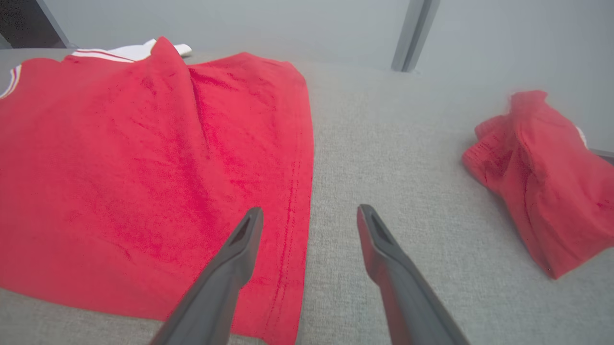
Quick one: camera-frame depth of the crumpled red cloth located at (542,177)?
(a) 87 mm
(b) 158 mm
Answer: b
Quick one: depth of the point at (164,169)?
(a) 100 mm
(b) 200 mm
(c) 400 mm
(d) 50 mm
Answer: b
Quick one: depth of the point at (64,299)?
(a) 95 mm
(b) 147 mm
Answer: b
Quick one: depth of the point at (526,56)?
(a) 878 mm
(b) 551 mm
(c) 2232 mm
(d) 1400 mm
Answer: b
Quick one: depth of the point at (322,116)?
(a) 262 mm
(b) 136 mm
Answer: a
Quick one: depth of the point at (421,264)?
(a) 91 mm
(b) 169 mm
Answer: b
